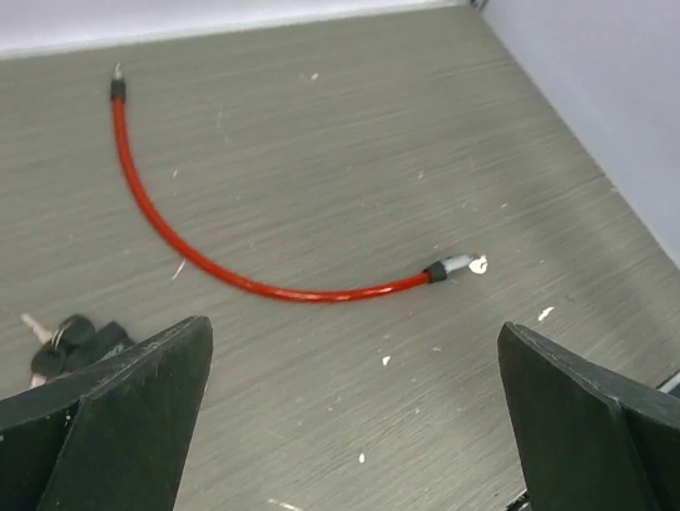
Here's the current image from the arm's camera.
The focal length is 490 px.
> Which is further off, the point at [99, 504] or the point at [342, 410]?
The point at [342, 410]
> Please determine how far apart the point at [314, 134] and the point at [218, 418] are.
~38.1cm
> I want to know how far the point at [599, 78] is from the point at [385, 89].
~36.7cm
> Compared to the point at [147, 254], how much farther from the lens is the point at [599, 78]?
~27.3cm
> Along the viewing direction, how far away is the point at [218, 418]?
~46.3cm
